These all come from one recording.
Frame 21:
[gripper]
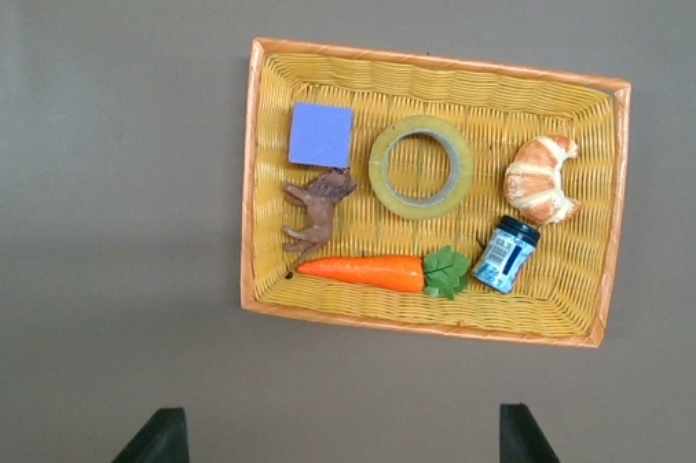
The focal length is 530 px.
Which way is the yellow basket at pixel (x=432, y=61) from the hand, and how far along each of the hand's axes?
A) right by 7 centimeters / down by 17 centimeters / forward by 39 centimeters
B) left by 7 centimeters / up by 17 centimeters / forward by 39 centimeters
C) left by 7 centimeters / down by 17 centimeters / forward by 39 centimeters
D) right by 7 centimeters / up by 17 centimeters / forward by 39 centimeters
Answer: D)
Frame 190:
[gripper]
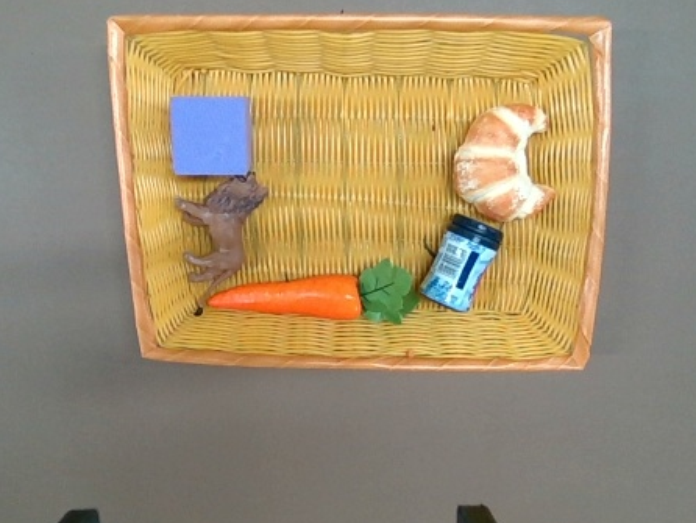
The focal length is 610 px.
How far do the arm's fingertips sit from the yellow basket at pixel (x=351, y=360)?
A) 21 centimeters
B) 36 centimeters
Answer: B)
